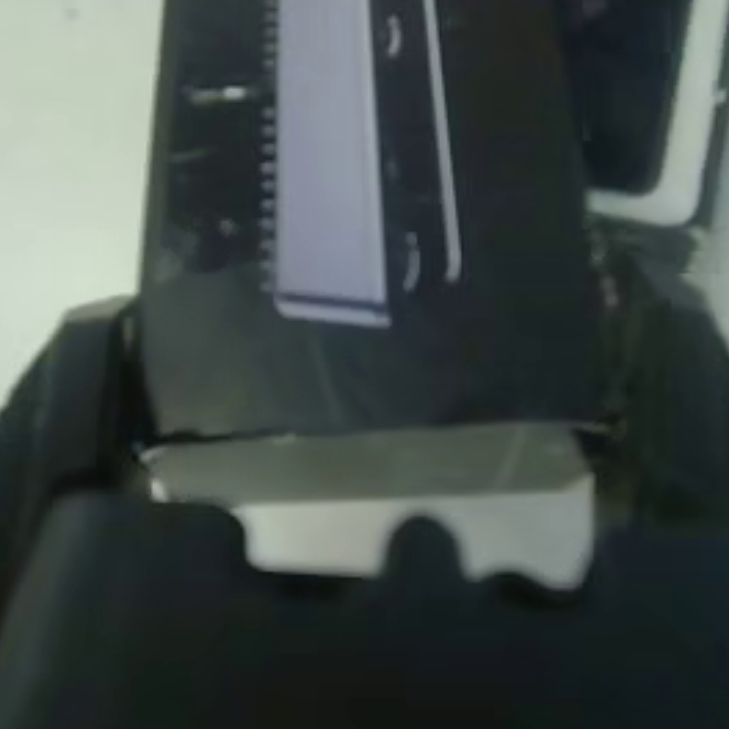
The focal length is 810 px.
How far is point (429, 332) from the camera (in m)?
0.089
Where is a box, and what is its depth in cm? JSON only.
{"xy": [365, 244], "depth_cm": 9.3}
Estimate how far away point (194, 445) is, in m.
0.086
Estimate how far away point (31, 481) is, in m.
0.075
